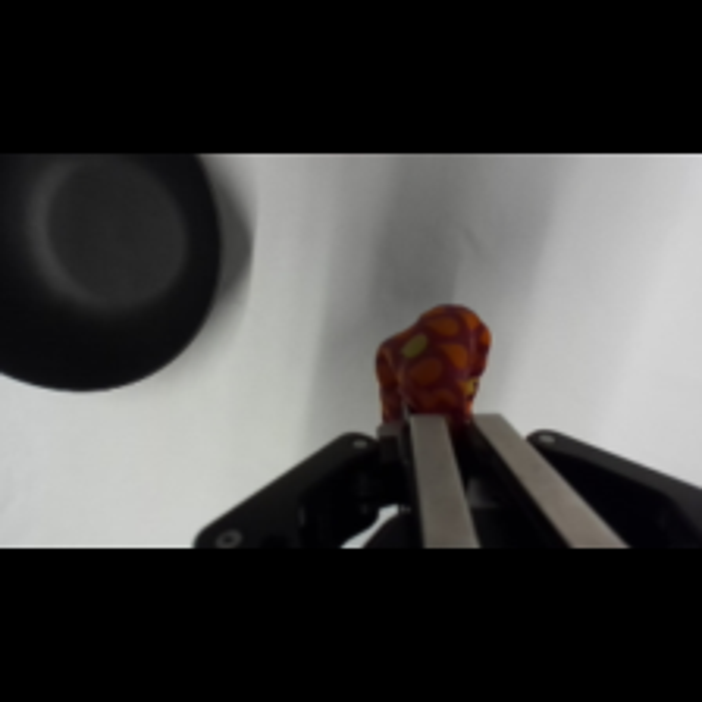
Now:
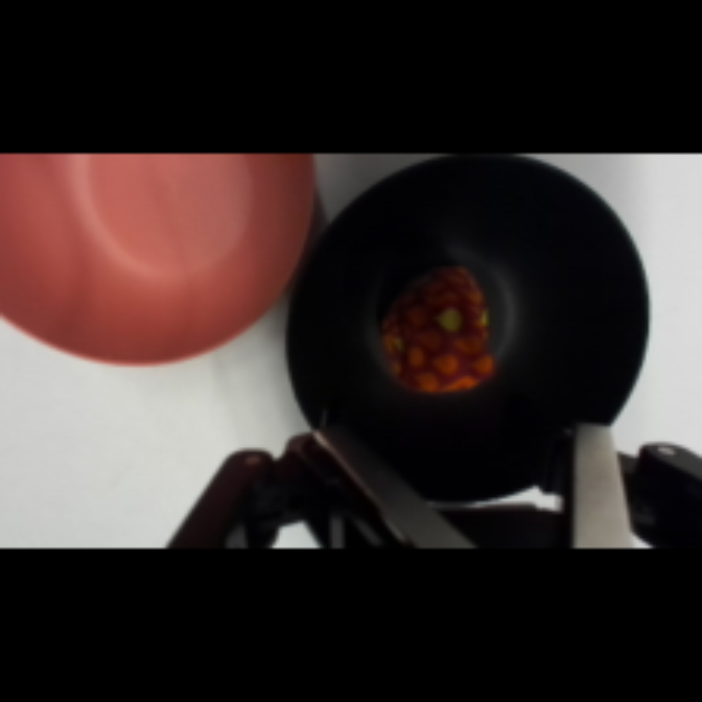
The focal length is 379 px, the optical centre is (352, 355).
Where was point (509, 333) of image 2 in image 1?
[180, 270]
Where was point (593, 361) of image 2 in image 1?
[202, 303]
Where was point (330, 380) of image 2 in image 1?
out of view
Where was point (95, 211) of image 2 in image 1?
out of view
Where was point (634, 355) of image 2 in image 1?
[211, 298]
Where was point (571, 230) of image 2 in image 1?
[198, 172]
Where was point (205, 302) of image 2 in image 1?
out of view
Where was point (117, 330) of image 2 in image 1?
out of view
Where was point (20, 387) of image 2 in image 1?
out of view
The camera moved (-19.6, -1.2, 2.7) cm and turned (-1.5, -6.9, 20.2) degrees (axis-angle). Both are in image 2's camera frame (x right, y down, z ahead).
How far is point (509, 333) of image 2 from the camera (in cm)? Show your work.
In image 1: (180, 270)
Lens distortion: small
Corrected for the turn = (180, 270) rotated by (1.5, 6.9, -20.2) degrees = (212, 318)
Parallax in x = 212 - 509 = -297 px
Pixels from centre = 212 - 352 = -140 px
Depth = (focal length * move right - pixels from centre * move ahead) / parallax = (379 * (-19.6) - (-140) * 2.7) / (-297) = (-7428.4 - (-378)) / (-297) = -7050.4 / (-297) = 23.7 cm
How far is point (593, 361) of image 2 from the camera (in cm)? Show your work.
In image 1: (202, 303)
Lens distortion: small
Corrected for the turn = (202, 303) rotated by (1.5, 6.9, -20.2) degrees = (242, 341)
Parallax in x = 242 - 593 = -351 px
Pixels from centre = 242 - 352 = -110 px
Depth = (focal length * move right - pixels from centre * move ahead) / parallax = (379 * (-19.6) - (-110) * 2.7) / (-351) = (-7428.4 - (-297)) / (-351) = -7131.4 / (-351) = 20.3 cm
